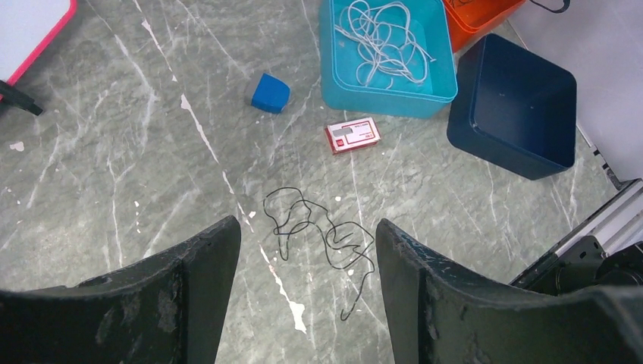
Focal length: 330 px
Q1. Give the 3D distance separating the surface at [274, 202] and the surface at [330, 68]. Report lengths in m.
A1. 0.187

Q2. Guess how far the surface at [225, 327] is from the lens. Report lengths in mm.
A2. 358

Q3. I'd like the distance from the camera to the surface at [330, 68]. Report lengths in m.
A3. 0.425

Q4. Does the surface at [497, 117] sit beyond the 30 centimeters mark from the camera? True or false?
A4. true

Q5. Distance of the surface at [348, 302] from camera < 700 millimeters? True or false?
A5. true

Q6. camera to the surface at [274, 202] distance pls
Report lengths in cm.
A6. 40.8

